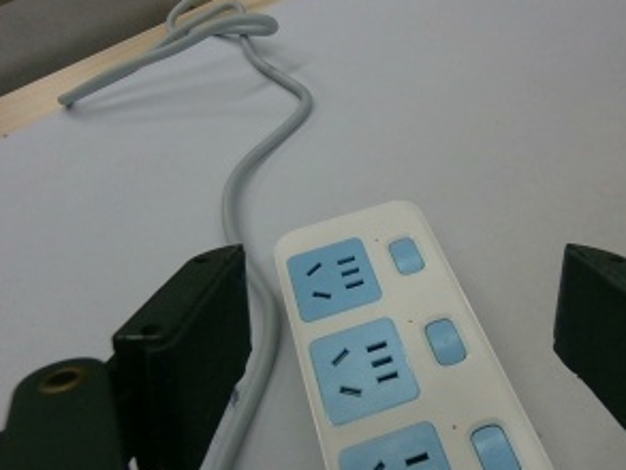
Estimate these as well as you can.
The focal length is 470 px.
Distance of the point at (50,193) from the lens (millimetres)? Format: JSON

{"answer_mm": 305}

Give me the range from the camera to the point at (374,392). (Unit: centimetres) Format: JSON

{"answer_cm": 16.4}

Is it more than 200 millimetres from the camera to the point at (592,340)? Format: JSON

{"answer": false}

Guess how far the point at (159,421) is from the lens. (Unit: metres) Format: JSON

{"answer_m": 0.072}

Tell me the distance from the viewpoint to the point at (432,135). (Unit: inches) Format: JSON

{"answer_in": 11.2}

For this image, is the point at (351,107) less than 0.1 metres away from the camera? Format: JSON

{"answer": false}

